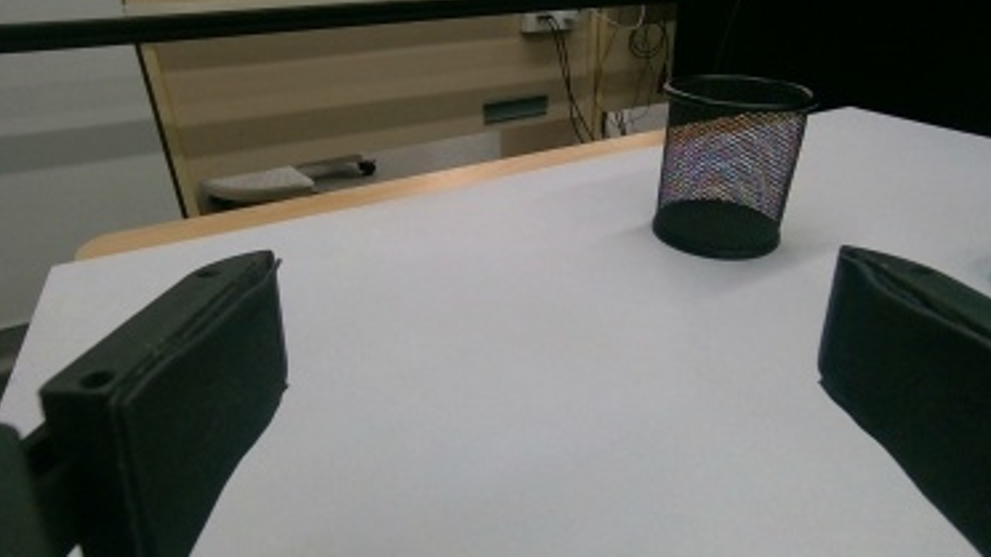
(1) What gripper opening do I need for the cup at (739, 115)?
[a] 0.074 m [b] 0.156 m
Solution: [a] 0.074 m
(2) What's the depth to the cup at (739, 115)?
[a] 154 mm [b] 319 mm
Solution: [b] 319 mm
